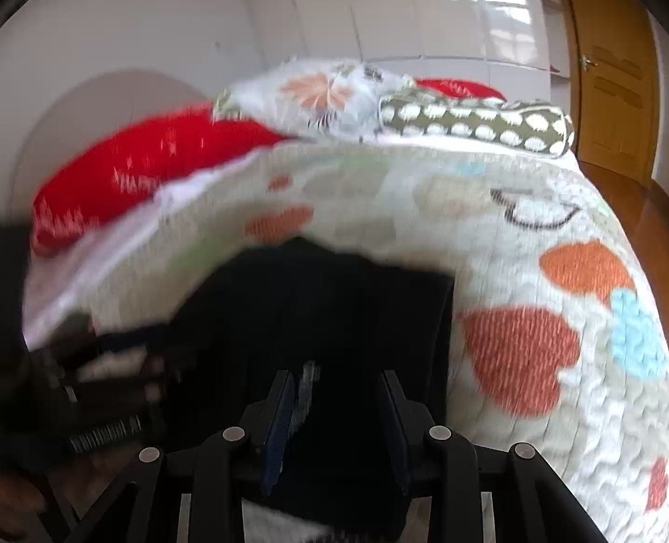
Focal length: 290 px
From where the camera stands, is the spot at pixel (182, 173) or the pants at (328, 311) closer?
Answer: The pants at (328, 311).
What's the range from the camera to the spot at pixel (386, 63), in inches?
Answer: 64.5 inches.
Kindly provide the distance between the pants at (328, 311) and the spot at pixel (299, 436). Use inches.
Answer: 2.8 inches.
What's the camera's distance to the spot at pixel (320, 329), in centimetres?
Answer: 15.9 centimetres.
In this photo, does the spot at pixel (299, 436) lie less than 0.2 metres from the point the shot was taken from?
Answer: Yes.
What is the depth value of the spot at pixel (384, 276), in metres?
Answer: 0.174 metres.
